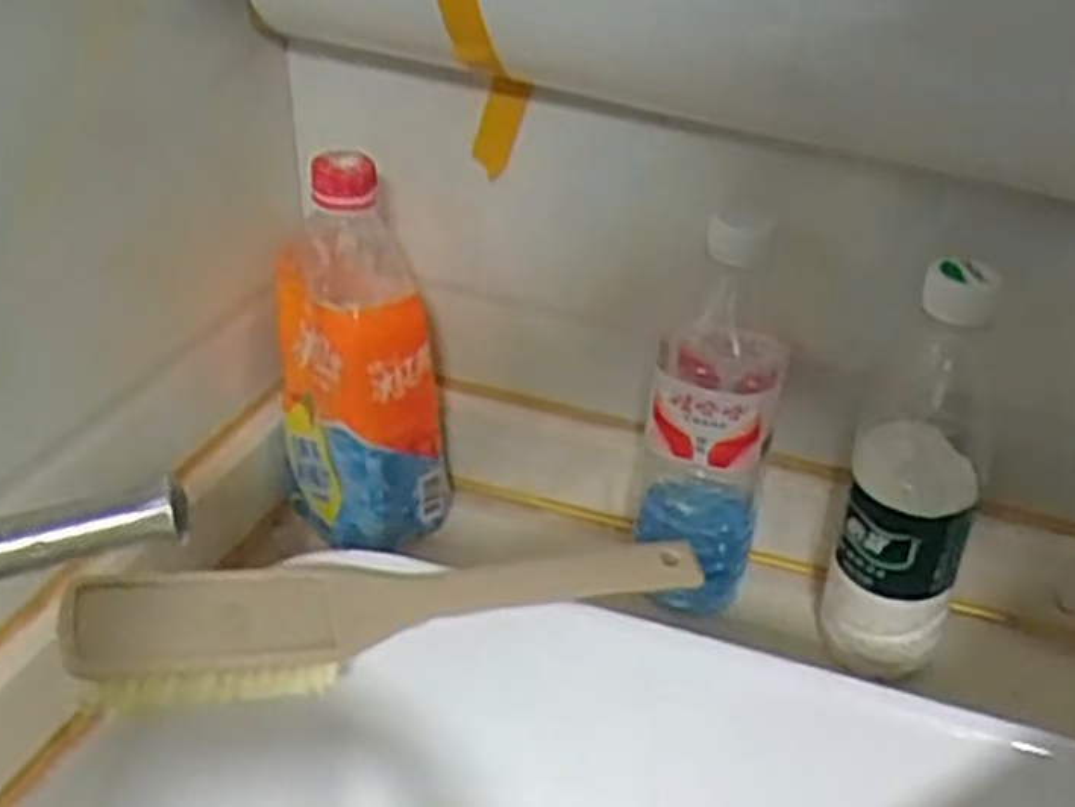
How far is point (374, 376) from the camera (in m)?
0.574
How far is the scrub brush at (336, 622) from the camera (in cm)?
44.1
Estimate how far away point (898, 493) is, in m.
0.550
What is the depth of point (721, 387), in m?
0.579
